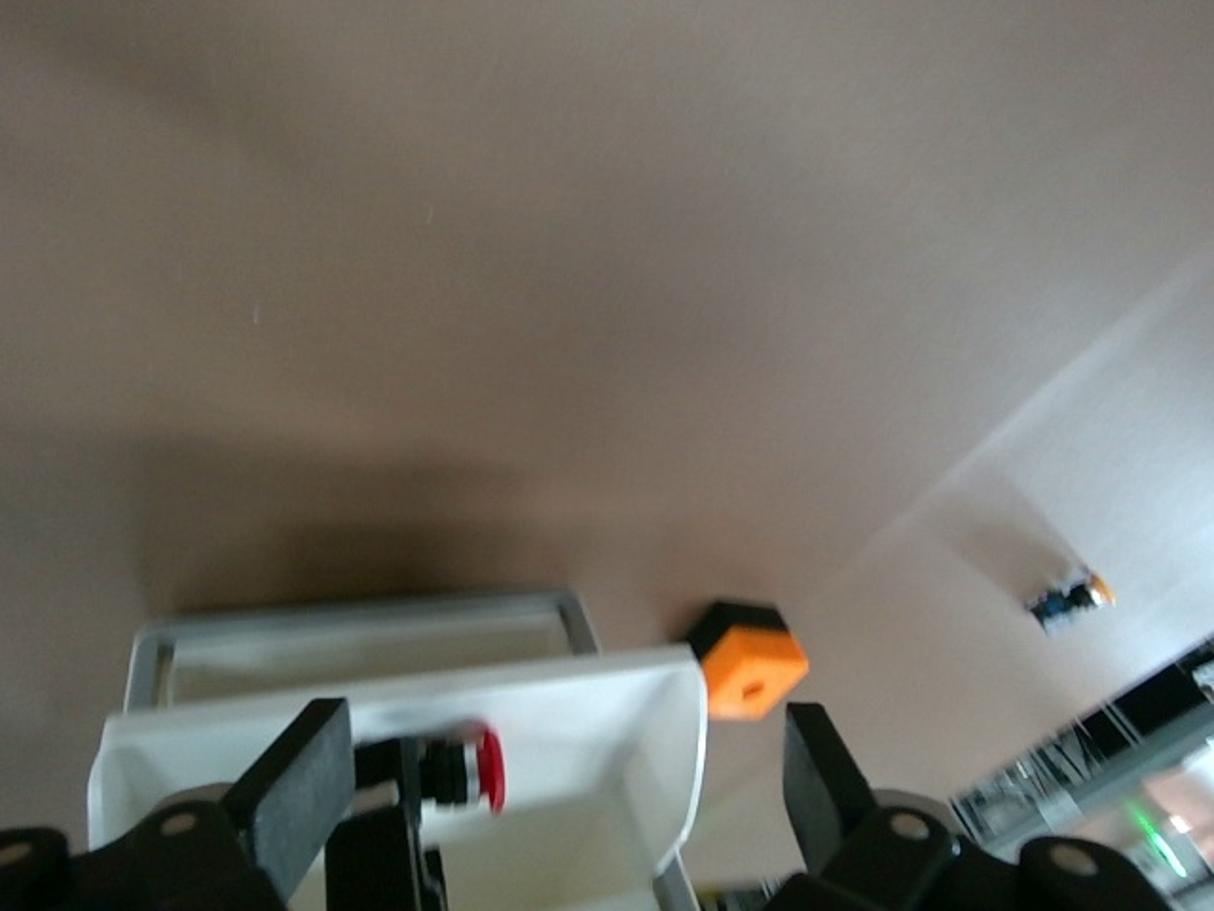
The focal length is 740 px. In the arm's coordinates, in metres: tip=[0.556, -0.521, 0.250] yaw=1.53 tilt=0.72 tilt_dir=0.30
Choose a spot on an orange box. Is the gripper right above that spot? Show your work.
Orange box: at (746, 659)
Where the gripper would land: (433, 236)
Error right in the picture ≈ 0.176 m
Error up in the picture ≈ -0.356 m
Picture right, in the arm's axes = (cos(yaw), sin(yaw)) = (cos(1.53), sin(1.53)) = (0.041, 0.999)
Picture up, in the arm's axes = (-sin(yaw), cos(yaw)) = (-0.999, 0.041)
Move = error right · picture right + error up · picture up = 0.176 · (0.041, 0.999) + (-0.356) · (-0.999, 0.041) = (0.363, 0.161) m
New position = tip + move = (0.556, -0.521) + (0.363, 0.161) = (0.919, -0.360) m
Distance to move = √(0.363² + 0.161²) = 0.397 m
Lined up (within 0.02 m)? 0.397 ≥ 0.02, so no
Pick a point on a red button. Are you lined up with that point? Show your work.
Red button: at (490, 767)
Where the gripper would land: (433, 236)
Error right in the picture ≈ -0.026 m (measured parallel to the ground, though from here the point appears right of the landing spot)
Error up in the picture ≈ -0.185 m
Picture right, in the arm's axes = (cos(yaw), sin(yaw)) = (cos(1.53), sin(1.53)) = (0.041, 0.999)
Picture up, in the arm's axes = (-sin(yaw), cos(yaw)) = (-0.999, 0.041)
Move = error right · picture right + error up · picture up = -0.026 · (0.041, 0.999) + (-0.185) · (-0.999, 0.041) = (0.184, -0.034) m
New position = tip + move = (0.556, -0.521) + (0.184, -0.034) = (0.740, -0.555) m
Distance to move = √(0.184² + (-0.034)²) = 0.187 m
Lined up (within 0.02 m)? 0.187 ≥ 0.02, so no
